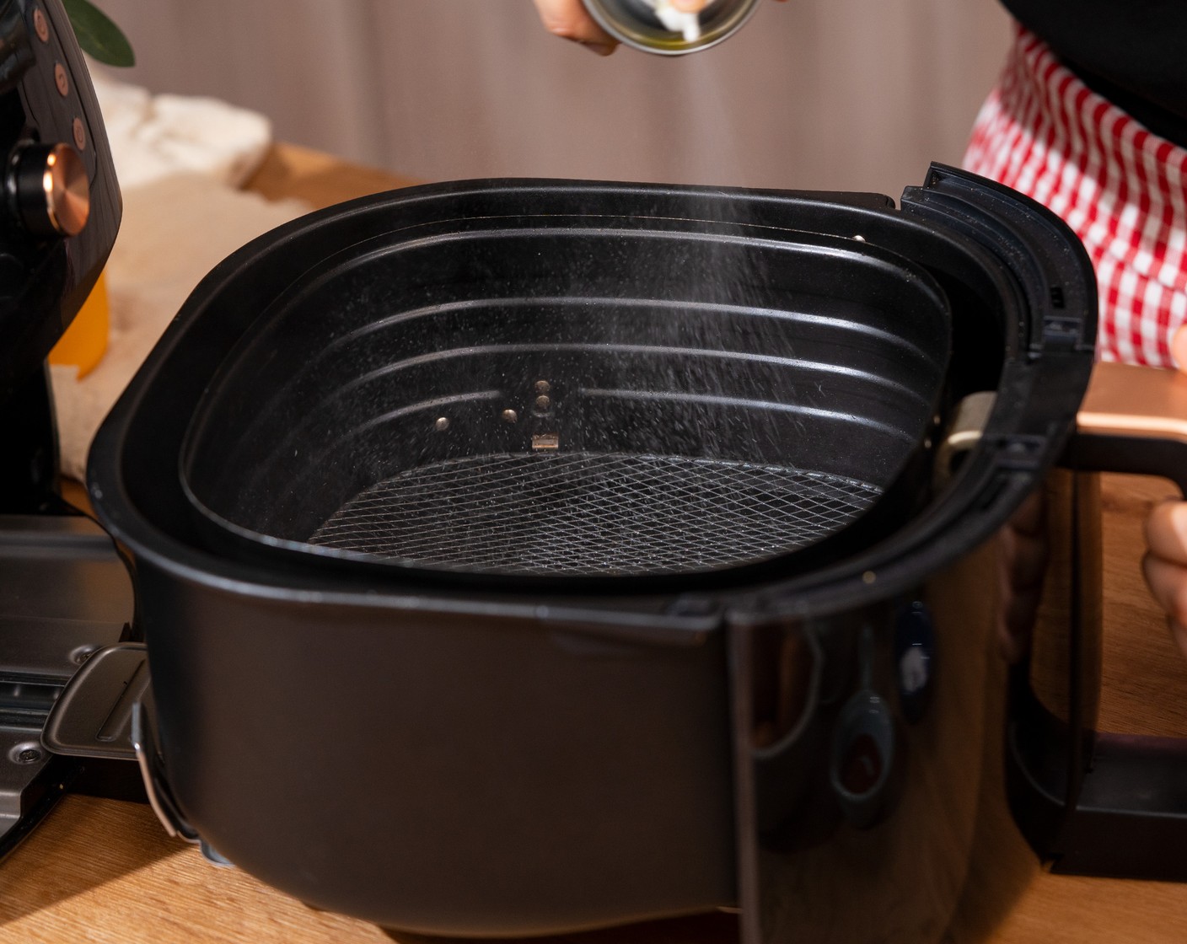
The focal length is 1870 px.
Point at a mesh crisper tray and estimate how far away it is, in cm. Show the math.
Location: (595, 514)
Opposite edges: (314, 533), (875, 496)
Size in the image = sqrt((875 - 314)^2 + (533 - 496)^2) = 562 px
Physical size: about 16.4 cm
Distance = focal length * physical size / size in the image = 1870 * 16.4 / 562 = 54.6 cm
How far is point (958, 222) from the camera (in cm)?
52.4
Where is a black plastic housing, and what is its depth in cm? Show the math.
Location: (602, 680)
Opposite edges: (160, 731), (1058, 453)
Size in the image = sqrt((1058 - 160)^2 + (731 - 453)^2) = 940 px
Physical size: about 21.3 cm
Distance = focal length * physical size / size in the image = 1870 * 21.3 / 940 = 42.4 cm
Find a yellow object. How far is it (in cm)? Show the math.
Location: (86, 334)
Opposite edges: (72, 366), (102, 273)
Size in the image = sqrt((102 - 72)^2 + (366 - 273)^2) = 98 px
Physical size: about 3.6 cm
Distance = focal length * physical size / size in the image = 1870 * 3.6 / 98 = 68.7 cm
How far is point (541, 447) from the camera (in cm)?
57.3
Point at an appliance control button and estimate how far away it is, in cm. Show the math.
Location: (50, 189)
Opposite edges: (34, 144), (67, 235)
Size in the image = sqrt((67 - 34)^2 + (235 - 144)^2) = 97 px
Physical size: about 2.6 cm
Distance = focal length * physical size / size in the image = 1870 * 2.6 / 97 = 50.1 cm
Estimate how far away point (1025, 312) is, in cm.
48.3
